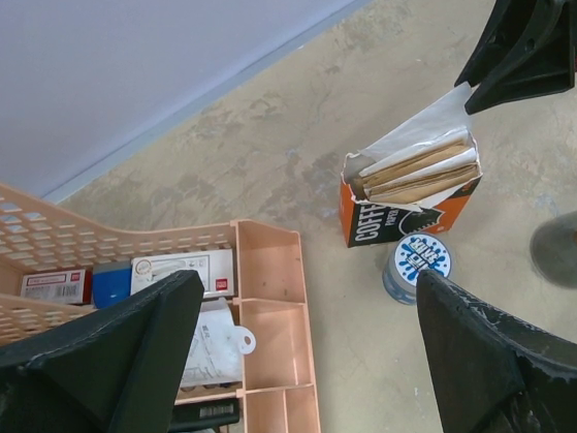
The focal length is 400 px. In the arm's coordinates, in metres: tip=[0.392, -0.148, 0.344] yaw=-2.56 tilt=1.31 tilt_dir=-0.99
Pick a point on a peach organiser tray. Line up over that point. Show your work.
Peach organiser tray: at (38, 237)
Spot straight below the gripper: (317, 371)
Error right in the picture ≈ -0.264 m
Error up in the picture ≈ 0.109 m
Picture right, in the arm's axes = (cos(yaw), sin(yaw)) = (cos(-2.56), sin(-2.56)) = (-0.836, -0.549)
Picture up, in the arm's axes = (-sin(yaw), cos(yaw)) = (0.549, -0.836)
Move = error right * picture right + error up * picture up = -0.264 * (-0.836, -0.549) + 0.109 * (0.549, -0.836) = (0.281, 0.054) m
Target = tip + move = (0.392, -0.148) + (0.281, 0.054) = (0.673, -0.094) m
Distance to move = sqrt(0.281^2 + 0.054^2) = 0.286 m
Lined up already (within 0.02 m)? 0.286 >= 0.02, so no
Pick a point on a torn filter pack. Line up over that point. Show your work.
Torn filter pack: at (410, 183)
Spot straight below the gripper: (317, 371)
Error right in the picture ≈ 0.093 m
Error up in the picture ≈ 0.164 m
Picture right, in the arm's axes = (cos(yaw), sin(yaw)) = (cos(-2.56), sin(-2.56)) = (-0.836, -0.549)
Picture up, in the arm's axes = (-sin(yaw), cos(yaw)) = (0.549, -0.836)
Move = error right * picture right + error up * picture up = 0.093 * (-0.836, -0.549) + 0.164 * (0.549, -0.836) = (0.012, -0.188) m
Target = tip + move = (0.392, -0.148) + (0.012, -0.188) = (0.404, -0.336) m
Distance to move = sqrt(0.012^2 + (-0.188)^2) = 0.188 m
Lined up already (within 0.02 m)? 0.188 >= 0.02, so no
